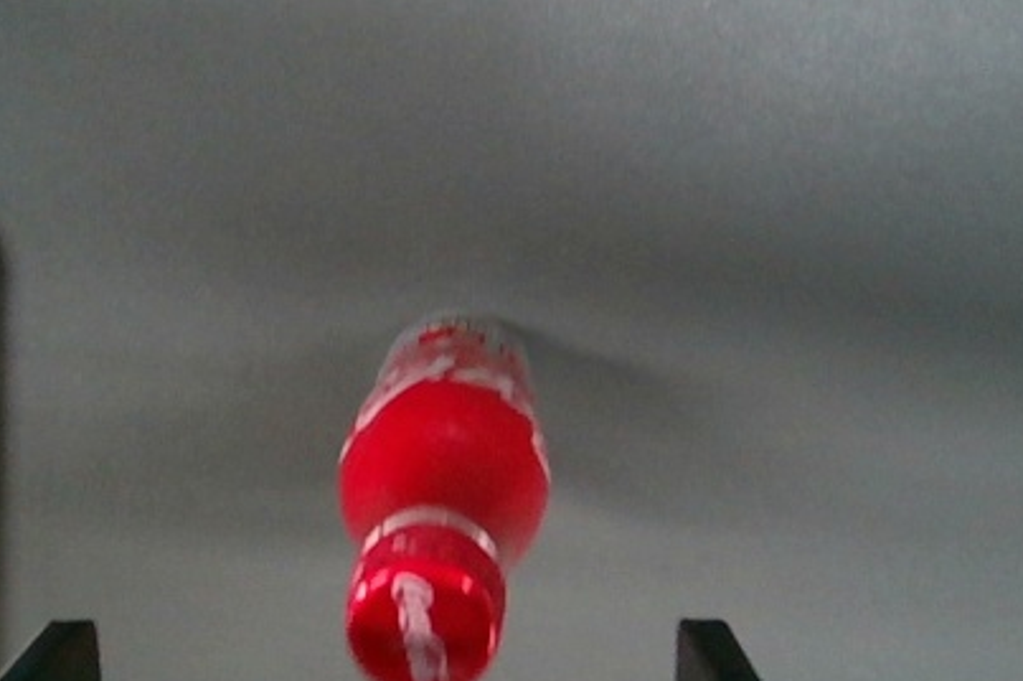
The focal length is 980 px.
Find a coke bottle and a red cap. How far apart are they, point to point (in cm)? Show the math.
Coke bottle: pixel (445, 473), depth ≈ 20.5 cm
Red cap: pixel (430, 588), depth ≈ 16.9 cm
Gap across the image ≈ 1.4 cm
Depth gap = 20.5 − 16.9 = 3.6 cm
Straight-line distance = √(gap across the image² + depth gap²) = √(1.4² + 3.6²) = 3.9 cm
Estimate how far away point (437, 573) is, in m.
0.170
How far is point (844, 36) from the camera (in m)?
0.326
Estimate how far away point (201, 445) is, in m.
0.350
